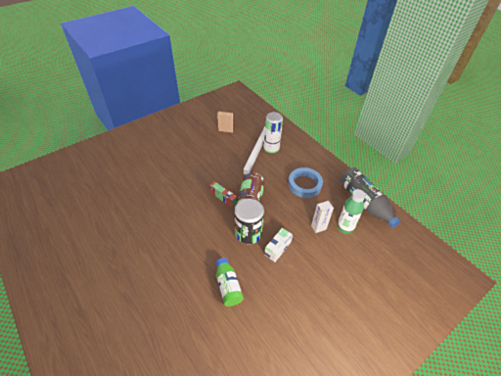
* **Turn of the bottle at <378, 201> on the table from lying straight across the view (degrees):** 62 deg
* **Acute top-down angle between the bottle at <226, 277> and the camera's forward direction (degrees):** 20 deg
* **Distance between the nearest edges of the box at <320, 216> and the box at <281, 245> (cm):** 7.8 centimeters
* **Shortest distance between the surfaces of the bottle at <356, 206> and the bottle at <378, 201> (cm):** 4.9 centimeters
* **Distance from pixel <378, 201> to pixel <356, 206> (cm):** 11.7 centimeters
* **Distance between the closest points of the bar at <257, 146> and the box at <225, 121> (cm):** 10.4 centimeters
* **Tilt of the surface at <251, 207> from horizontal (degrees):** 0 deg
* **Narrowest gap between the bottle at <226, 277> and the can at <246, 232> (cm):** 7.2 centimeters
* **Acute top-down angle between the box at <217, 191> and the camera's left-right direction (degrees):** 39 deg
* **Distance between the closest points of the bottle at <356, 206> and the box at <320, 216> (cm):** 3.5 centimeters
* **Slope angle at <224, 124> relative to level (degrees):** 90 deg
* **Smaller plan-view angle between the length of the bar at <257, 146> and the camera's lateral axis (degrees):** 71 deg
